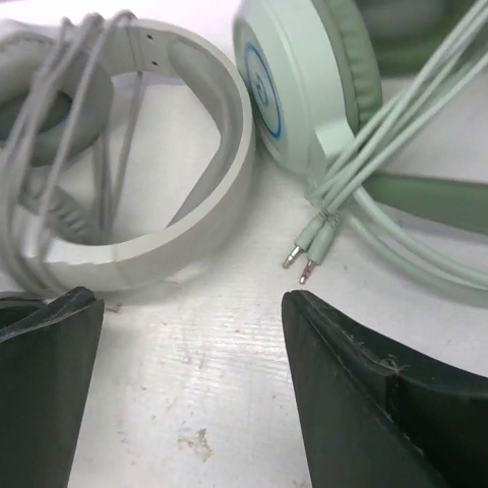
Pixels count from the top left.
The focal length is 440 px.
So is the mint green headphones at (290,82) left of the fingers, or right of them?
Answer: right
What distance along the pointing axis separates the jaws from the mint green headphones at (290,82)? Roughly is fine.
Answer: around 95 mm
